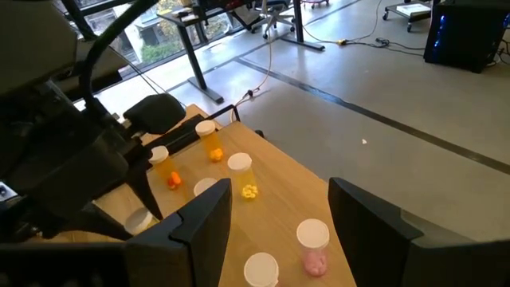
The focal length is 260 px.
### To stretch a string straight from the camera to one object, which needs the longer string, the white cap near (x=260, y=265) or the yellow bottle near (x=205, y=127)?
The yellow bottle

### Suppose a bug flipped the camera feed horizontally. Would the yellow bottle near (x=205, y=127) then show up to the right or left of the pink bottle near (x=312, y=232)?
Right

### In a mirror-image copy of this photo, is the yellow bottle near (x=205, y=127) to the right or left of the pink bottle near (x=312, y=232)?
Right

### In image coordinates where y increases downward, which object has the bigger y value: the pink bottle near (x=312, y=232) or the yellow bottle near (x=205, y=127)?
The pink bottle

